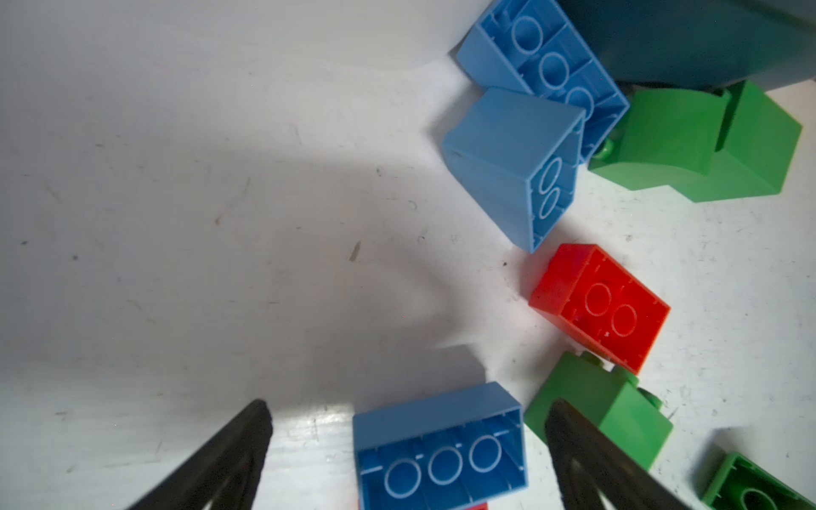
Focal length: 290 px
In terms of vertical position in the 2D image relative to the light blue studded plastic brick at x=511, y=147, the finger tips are further down.
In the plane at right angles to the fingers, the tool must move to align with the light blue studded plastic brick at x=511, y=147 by 37 mm to the right and 72 mm up.
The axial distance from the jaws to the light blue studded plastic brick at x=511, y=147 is 41 mm.
